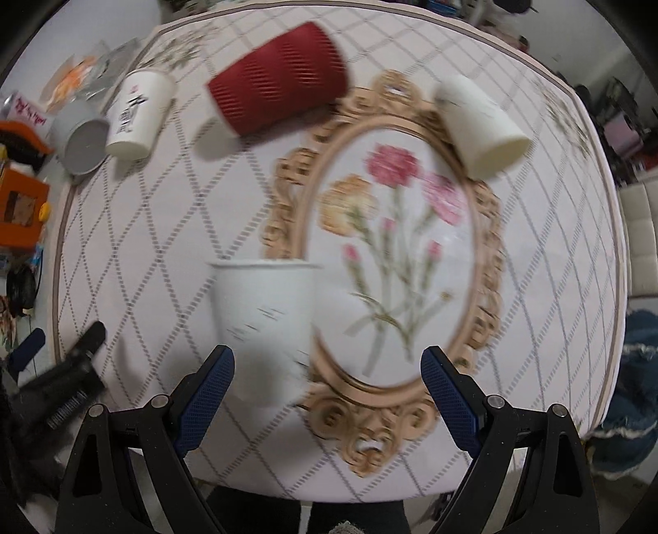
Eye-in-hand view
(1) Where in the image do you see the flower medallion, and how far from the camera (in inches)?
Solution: <394, 255>, 7.6 inches
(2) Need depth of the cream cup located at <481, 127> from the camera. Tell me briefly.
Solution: Roughly 5.7 inches from the viewpoint.
